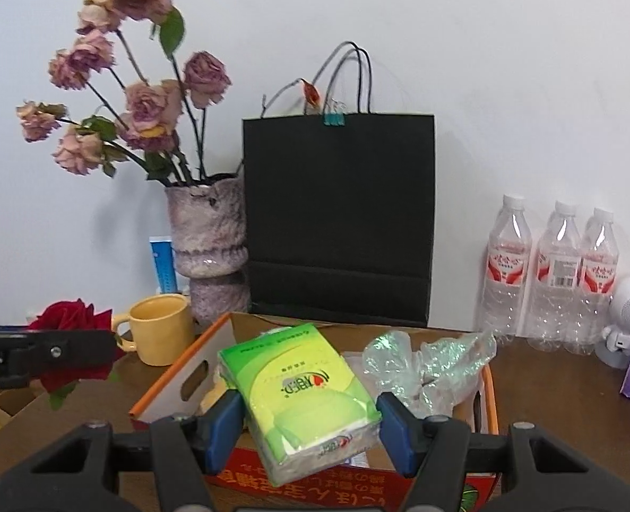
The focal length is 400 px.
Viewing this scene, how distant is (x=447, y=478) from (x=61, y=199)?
1.049 m

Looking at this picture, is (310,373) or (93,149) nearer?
(310,373)

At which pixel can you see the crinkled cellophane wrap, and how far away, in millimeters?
(428, 359), 392 millimeters

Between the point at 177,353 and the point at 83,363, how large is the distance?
413mm

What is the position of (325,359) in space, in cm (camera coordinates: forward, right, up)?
(14.9, 0.4, -4.0)

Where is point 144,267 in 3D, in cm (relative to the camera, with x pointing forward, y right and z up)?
(80.9, -37.2, -1.8)

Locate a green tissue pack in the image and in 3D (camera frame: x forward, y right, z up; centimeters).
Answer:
(306, 402), at (13.0, -0.3, -5.0)

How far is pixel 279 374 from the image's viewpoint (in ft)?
0.463

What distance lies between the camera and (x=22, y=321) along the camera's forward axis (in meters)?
1.119

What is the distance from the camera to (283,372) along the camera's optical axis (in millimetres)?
143

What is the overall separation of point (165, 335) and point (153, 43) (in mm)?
546

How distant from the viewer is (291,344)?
0.511 ft

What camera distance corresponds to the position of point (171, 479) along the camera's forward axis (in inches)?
2.44

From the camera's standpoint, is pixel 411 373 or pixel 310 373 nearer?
pixel 310 373

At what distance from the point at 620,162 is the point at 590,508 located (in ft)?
1.948

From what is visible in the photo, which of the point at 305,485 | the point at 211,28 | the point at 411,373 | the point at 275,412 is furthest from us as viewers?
the point at 211,28

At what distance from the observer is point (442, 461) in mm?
71

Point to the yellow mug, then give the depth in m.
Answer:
(162, 329), 0.512 m

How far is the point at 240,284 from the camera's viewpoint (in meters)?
0.644

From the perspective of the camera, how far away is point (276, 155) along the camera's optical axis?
503 millimetres
